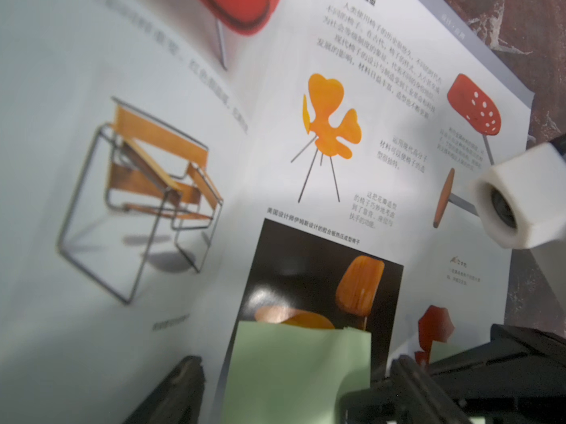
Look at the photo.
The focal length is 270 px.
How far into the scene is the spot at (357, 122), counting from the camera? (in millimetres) About 132 mm.
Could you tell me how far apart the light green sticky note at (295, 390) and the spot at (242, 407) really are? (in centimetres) Somewhere around 2.1 cm.
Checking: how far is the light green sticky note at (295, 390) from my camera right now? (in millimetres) It's about 108 mm away.
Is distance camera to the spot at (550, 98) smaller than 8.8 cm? no
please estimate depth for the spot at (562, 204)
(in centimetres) The spot at (562, 204) sits about 8.5 cm away.
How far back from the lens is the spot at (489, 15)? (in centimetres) Looks like 18.2 cm.
